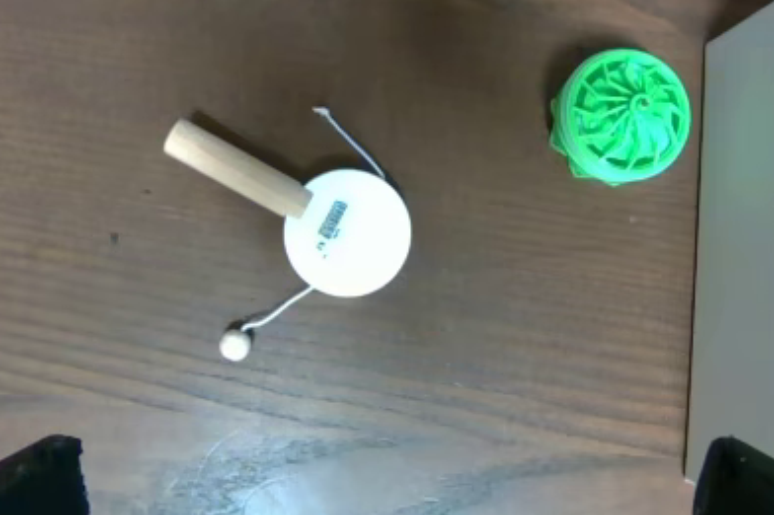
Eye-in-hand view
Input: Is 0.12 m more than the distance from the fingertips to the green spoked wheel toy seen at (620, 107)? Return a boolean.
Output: False
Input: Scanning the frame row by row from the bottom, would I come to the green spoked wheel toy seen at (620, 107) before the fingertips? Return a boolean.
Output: False
